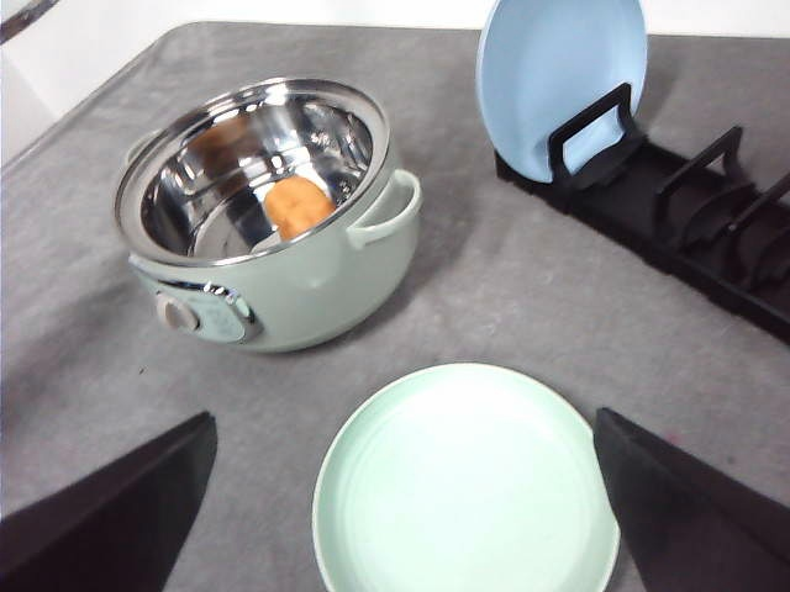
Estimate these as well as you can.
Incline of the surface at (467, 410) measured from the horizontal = 10 deg
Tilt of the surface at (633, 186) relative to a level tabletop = 0 deg
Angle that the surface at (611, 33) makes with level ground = 73 deg
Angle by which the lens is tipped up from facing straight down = 40 deg
